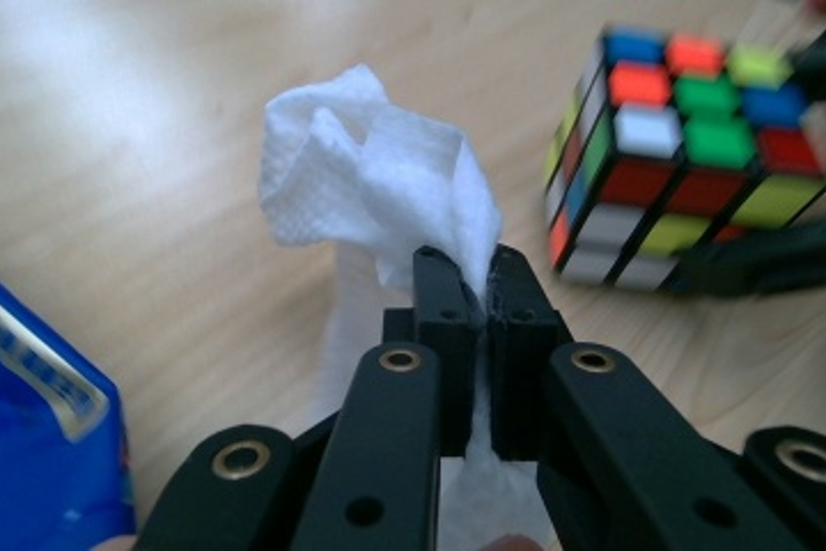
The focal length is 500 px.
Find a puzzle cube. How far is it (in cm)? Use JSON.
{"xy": [684, 166], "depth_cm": 12.1}
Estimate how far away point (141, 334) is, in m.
0.147
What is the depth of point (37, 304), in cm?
15.1
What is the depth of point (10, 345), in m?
0.116
